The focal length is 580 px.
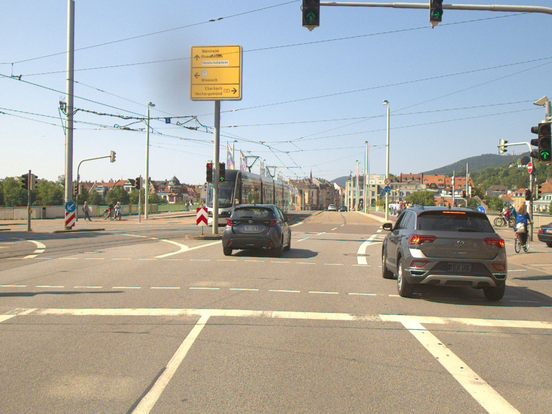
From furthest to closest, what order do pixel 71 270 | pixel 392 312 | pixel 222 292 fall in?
pixel 71 270, pixel 222 292, pixel 392 312

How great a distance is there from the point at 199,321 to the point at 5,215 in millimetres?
50905

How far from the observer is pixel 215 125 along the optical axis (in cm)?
2619

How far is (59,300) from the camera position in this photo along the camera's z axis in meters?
9.37

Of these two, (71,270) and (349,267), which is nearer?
(71,270)

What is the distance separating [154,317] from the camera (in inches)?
308

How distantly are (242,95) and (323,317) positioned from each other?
1889cm

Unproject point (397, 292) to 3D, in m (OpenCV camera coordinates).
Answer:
(2.22, 1.49, 10.59)

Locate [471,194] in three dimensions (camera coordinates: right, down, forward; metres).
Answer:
(15.05, -0.88, 44.45)

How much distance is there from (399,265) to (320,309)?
265 centimetres

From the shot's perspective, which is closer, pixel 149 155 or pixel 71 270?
pixel 71 270

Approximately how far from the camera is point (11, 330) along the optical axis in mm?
7192

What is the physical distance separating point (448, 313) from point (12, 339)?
5986mm

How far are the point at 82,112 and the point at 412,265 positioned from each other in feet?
88.2

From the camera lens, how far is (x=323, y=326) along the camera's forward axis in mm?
7341

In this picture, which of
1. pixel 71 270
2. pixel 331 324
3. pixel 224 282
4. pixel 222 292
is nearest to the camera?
pixel 331 324

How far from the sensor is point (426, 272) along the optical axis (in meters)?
9.36

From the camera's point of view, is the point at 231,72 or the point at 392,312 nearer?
the point at 392,312

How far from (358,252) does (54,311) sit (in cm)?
1232

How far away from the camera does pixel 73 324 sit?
7.53 meters

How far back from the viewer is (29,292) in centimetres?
1018

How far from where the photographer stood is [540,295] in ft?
35.4

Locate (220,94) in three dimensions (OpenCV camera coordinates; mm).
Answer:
(-2452, -4753, 25886)
